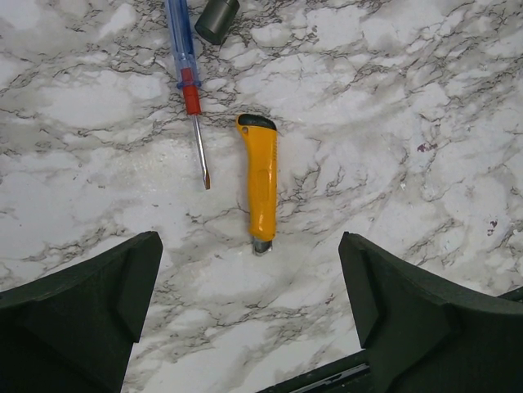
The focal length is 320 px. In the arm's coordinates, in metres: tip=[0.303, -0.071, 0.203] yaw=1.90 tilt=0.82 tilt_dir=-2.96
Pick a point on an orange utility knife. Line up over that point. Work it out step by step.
Orange utility knife: at (258, 131)
Going straight down, the gripper lands at: (230, 206)
Error right in the image ≈ 0.026 m
Error up in the image ≈ 0.073 m
Image right, in the arm's axes = (cos(yaw), sin(yaw)) = (cos(1.90), sin(1.90)) = (-0.323, 0.946)
Image up, in the arm's axes = (-sin(yaw), cos(yaw)) = (-0.946, -0.323)
Move = error right * image right + error up * image up = 0.026 * (-0.323, 0.946) + 0.073 * (-0.946, -0.323) = (-0.077, 0.001) m
New position = tip + move = (0.303, -0.071) + (-0.077, 0.001) = (0.226, -0.070) m
Length of the move = sqrt((-0.077)^2 + 0.001^2) = 0.077 m
Lined up before the move (within 0.02 m)? 0.077 >= 0.02, so no
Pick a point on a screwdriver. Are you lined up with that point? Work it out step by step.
Screwdriver: at (178, 22)
Going straight down, the gripper lands at: (230, 206)
Error right in the image ≈ -0.047 m
Error up in the image ≈ 0.169 m
Image right, in the arm's axes = (cos(yaw), sin(yaw)) = (cos(1.90), sin(1.90)) = (-0.323, 0.946)
Image up, in the arm's axes = (-sin(yaw), cos(yaw)) = (-0.946, -0.323)
Move = error right * image right + error up * image up = -0.047 * (-0.323, 0.946) + 0.169 * (-0.946, -0.323) = (-0.145, -0.099) m
New position = tip + move = (0.303, -0.071) + (-0.145, -0.099) = (0.158, -0.170) m
Length of the move = sqrt((-0.145)^2 + (-0.099)^2) = 0.176 m
Lined up (within 0.02 m)? 0.176 >= 0.02, so no
